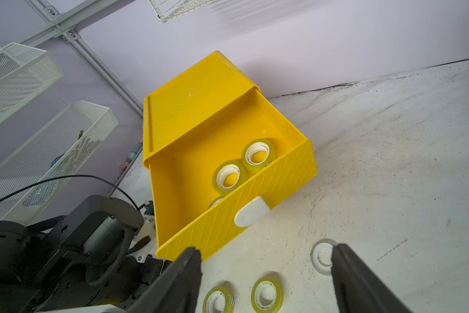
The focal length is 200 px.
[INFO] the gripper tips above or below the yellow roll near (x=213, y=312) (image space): above
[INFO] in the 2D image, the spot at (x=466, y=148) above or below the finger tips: above
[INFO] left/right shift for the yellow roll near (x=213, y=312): 9 centimetres to the left
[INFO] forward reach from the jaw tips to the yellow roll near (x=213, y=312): 11 centimetres
